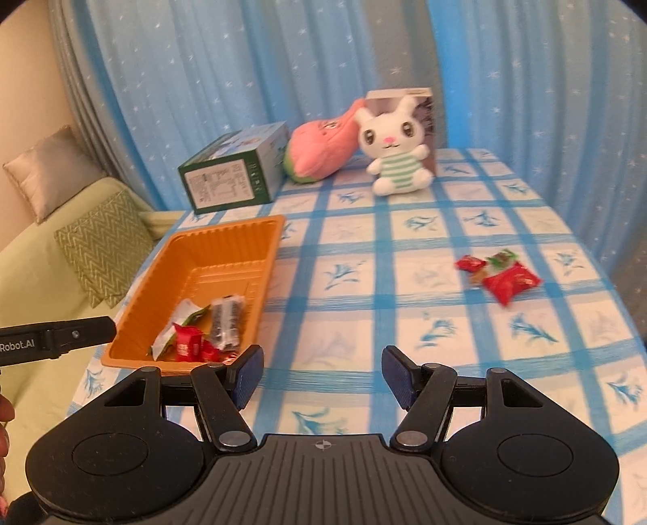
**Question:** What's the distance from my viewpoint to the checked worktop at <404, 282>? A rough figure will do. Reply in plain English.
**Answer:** Its depth is about 15 inches.

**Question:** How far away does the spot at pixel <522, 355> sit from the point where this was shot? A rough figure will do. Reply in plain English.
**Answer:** The spot at pixel <522, 355> sits about 11 inches away.

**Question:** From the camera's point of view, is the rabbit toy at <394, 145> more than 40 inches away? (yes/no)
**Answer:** No.

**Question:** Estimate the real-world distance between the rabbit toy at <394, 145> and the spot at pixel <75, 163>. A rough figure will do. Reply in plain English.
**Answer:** Roughly 57 inches.

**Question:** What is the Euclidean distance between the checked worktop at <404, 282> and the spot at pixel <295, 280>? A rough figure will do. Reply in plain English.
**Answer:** approx 6 inches

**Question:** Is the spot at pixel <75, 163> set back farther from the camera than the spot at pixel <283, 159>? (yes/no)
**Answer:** Yes.

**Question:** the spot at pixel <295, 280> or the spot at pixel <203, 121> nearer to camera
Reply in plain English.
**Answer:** The closer one is the spot at pixel <295, 280>.

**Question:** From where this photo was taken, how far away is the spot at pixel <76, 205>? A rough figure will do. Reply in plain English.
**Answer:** The depth is 39 inches.

